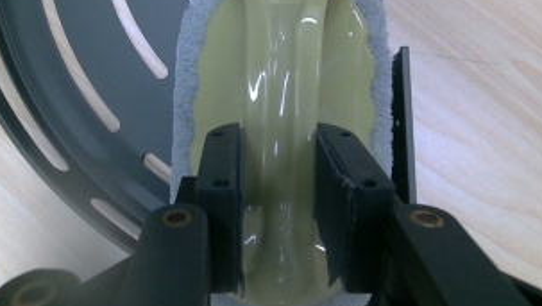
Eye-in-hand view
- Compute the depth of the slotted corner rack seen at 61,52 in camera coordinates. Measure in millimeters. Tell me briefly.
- Roughly 211 millimeters from the viewpoint.
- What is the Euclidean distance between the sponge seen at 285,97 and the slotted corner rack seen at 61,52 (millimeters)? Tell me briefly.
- Approximately 173 millimeters.
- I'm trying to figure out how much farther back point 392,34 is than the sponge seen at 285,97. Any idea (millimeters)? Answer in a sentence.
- It's 111 millimeters farther away.
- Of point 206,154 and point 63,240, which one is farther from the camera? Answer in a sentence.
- Point 63,240 is the farther one.
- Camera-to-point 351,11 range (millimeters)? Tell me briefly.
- Depth: 115 millimeters.
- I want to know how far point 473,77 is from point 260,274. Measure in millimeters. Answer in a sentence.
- It's about 169 millimeters.
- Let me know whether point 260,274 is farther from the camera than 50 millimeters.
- yes
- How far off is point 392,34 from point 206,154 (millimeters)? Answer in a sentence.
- It comes to 158 millimeters.
